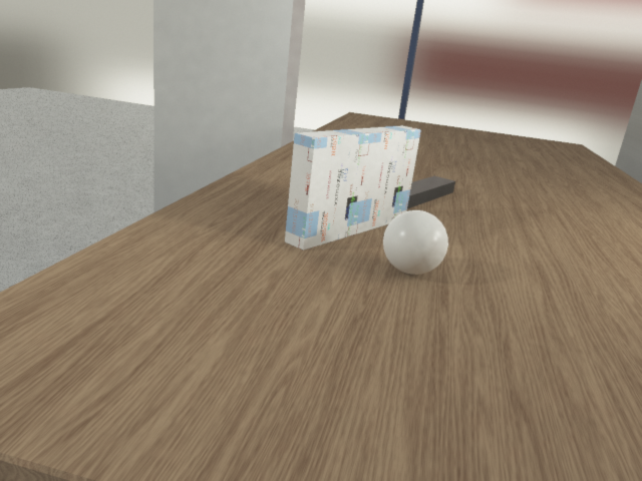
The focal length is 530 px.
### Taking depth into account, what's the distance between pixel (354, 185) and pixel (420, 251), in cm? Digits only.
11.8

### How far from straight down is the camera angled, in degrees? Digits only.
70

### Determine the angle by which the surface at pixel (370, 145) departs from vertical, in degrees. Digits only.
0

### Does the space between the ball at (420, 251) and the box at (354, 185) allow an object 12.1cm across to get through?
No

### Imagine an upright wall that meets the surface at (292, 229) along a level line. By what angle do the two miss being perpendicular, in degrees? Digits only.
90

